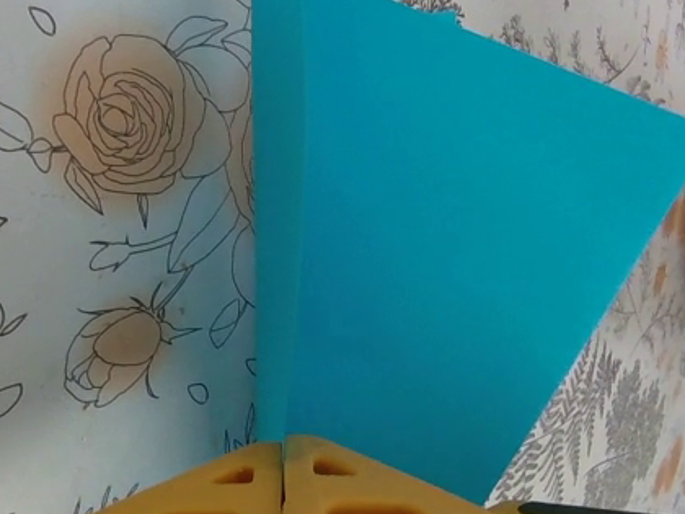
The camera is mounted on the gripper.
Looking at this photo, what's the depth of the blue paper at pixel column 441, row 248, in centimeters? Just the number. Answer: 11.3
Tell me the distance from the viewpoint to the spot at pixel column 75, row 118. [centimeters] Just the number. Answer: 9.3
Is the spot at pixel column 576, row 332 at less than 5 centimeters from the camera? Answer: Nope.
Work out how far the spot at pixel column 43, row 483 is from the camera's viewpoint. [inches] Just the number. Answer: 4.0
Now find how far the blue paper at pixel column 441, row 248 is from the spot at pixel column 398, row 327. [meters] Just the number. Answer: 0.016
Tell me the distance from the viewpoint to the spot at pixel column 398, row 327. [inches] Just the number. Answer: 4.6
